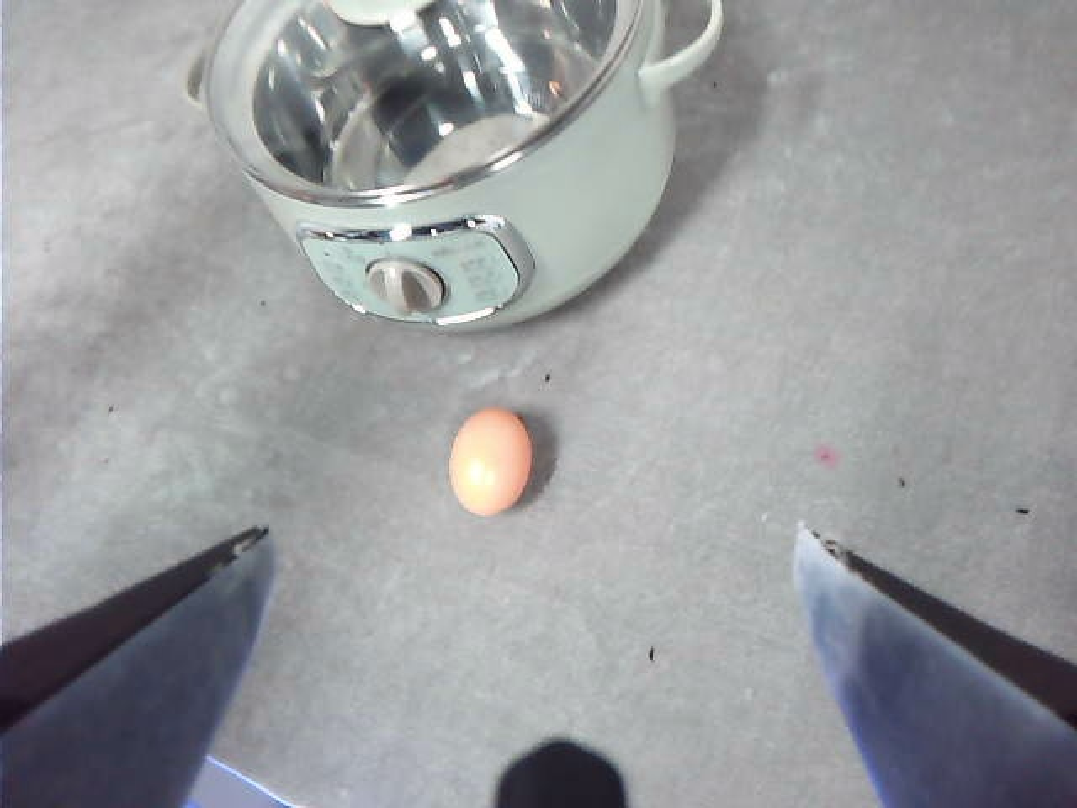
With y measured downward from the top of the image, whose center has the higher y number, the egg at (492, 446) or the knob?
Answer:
The egg
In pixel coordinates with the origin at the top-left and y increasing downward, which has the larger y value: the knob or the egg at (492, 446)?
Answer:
The egg
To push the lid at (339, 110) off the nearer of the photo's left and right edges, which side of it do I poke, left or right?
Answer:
Right
